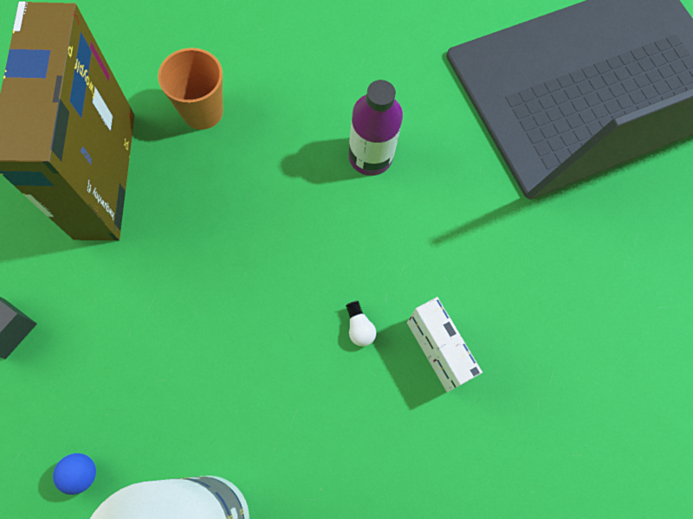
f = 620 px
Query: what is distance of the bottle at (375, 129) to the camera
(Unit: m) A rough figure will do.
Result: 0.67m
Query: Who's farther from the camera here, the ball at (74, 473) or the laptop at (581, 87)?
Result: the laptop
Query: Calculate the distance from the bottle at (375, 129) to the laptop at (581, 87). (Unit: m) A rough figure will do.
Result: 0.32m
